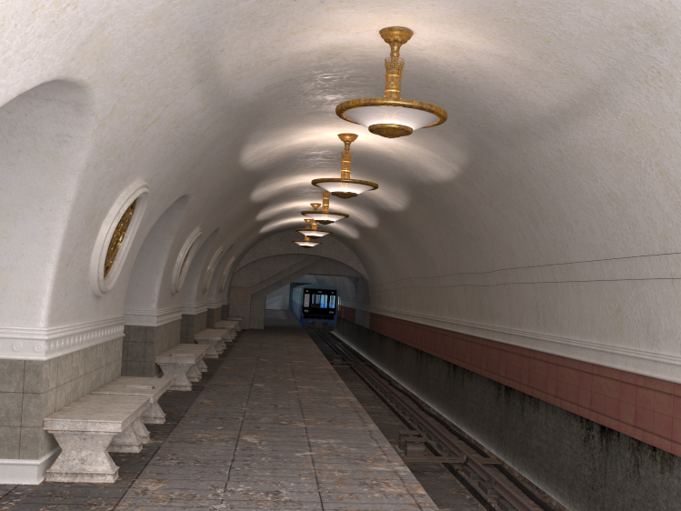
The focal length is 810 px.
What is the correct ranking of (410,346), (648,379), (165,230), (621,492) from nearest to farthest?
1. (648,379)
2. (621,492)
3. (165,230)
4. (410,346)

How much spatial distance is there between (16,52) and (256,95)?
4.67 meters

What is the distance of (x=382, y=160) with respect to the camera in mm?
13754

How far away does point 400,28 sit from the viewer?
716cm

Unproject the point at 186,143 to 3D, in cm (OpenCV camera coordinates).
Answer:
(-162, -118, 869)

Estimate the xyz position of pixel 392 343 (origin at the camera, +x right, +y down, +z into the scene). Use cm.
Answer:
(171, 289, 2638)

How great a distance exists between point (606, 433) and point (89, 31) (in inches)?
283

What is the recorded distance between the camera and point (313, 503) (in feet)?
20.3

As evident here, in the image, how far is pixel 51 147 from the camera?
6008 millimetres

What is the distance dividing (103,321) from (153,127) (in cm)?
242

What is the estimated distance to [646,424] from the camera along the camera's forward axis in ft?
26.2

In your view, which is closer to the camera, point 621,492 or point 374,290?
point 621,492

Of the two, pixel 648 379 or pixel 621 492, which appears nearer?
pixel 648 379

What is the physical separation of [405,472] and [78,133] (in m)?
4.10

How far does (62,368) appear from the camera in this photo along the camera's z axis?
7.03 metres

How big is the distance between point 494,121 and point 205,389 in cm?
646

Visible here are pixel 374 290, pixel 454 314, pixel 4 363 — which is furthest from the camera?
pixel 374 290

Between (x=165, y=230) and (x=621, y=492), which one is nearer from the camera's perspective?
(x=621, y=492)

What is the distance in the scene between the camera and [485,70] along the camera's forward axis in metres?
7.81

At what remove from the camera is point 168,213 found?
11884mm

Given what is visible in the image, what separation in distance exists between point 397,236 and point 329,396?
27.9 ft

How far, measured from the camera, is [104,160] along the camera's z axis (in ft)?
21.6

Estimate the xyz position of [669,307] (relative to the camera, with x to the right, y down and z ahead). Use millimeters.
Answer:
(3156, 500, 7564)
